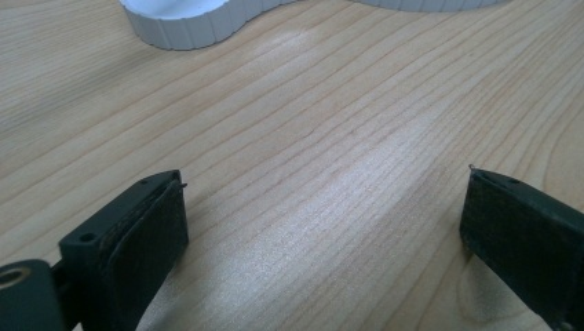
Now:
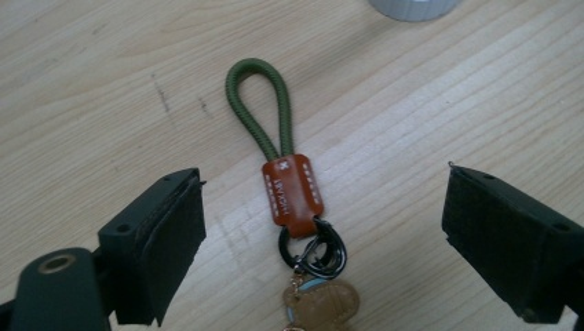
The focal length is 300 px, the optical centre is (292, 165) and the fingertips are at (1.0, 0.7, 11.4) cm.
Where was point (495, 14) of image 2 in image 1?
[279, 40]
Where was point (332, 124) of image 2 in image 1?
[37, 185]
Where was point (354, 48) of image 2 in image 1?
[101, 83]
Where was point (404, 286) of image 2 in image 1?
out of view
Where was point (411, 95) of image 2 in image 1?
[164, 135]
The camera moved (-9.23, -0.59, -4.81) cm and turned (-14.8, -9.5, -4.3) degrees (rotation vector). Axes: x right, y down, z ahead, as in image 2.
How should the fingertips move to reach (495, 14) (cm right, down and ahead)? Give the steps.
Match in image 1: (279, 40)
Lens distortion: small
Without the rotation = (279, 40) rotated by (14.8, 9.5, 4.3) degrees = (346, -65)
Parallax in x = 346 − 495 = -149 px
Pixels from centre = 346 − 292 = 54 px
Depth = (focal length × move right − pixels from centre × move ahead) ÷ parallax = (300 × (-9.23) − 54 × (-4.81)) ÷ (-149) = (-2769 − (-259.74)) ÷ (-149) = -2509.26 ÷ (-149) = 16.8 cm
Right of the camera ≈ 11.5 cm
Down from the camera ≈ -8.6 cm
Offset = (right, down, depth) − fingertips = (11.5, -8.6, 16.8) − (1.0, 0.7, 11.4) = (10.5, -9.3, 5.4) cm
Between the fingers? no
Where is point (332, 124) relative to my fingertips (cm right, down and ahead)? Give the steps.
Match in image 1: (37, 185)
Lens distortion: small
Without the rotation = (37, 185) rotated by (14.8, 9.5, 4.3) degrees = (110, 93)
Parallax in x = 110 − 332 = -222 px
Pixels from centre = 110 − 292 = -182 px
Depth = (focal length × move right − pixels from centre × move ahead) ÷ parallax = (300 × (-9.23) − (-182) × (-4.81)) ÷ (-222) = (-2769 − 875.42) ÷ (-222) = -3644.42 ÷ (-222) = 16.4 cm
Right of the camera = (x − centre x) × depth ÷ focal length = (332 − 292) × 16.4 ÷ 300 = 2.2 cm
Down from the camera = (y − centre y) × depth ÷ focal length = (124 − 165) × 16.4 ÷ 300 = -2.2 cm
Offset = (right, down, depth) − fingertips = (2.2, -2.2, 16.4) − (1.0, 0.7, 11.4) = (1.2, -2.9, 5.0) cm
Between the fingers? no
